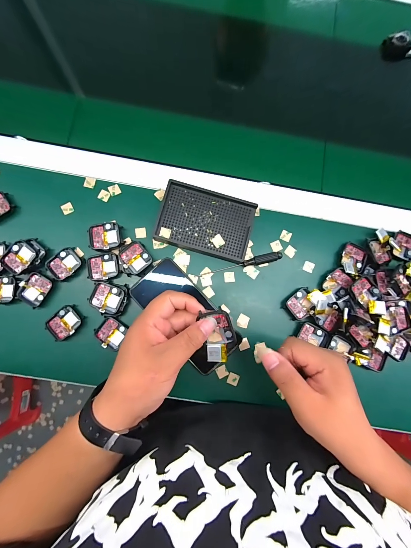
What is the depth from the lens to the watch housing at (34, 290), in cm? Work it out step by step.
Opposite edges: (43, 275), (25, 303)
Real size across the view ~ 4.6 cm
Size in the image = sqrt((43 - 25)**2 + (303 - 275)**2) = 33 px
Focal length ~ 230 px
Distance = focal length * real size / size in the image = 230 * 4.6 / 33 = 32.1 cm
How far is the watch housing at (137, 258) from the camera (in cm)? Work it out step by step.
Opposite edges: (118, 259), (152, 259)
Real size across the view ~ 4.8 cm
Size in the image = 152 - 118 = 34 px
Distance = focal length * real size / size in the image = 230 * 4.8 / 34 = 32.5 cm
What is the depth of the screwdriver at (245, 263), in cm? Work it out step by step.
Opposite edges: (199, 275), (283, 255)
Real size across the view ~ 12.8 cm
Size in the image = sqrt((283 - 199)**2 + (275 - 255)**2) = 86 px
Distance = focal length * real size / size in the image = 230 * 12.8 / 86 = 34.2 cm
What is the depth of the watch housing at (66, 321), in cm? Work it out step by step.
Opposite edges: (51, 334), (78, 312)
Real size across the view ~ 4.9 cm
Size in the image = sqrt((78 - 51)**2 + (334 - 312)**2) = 35 px
Distance = focal length * real size / size in the image = 230 * 4.9 / 35 = 32.2 cm
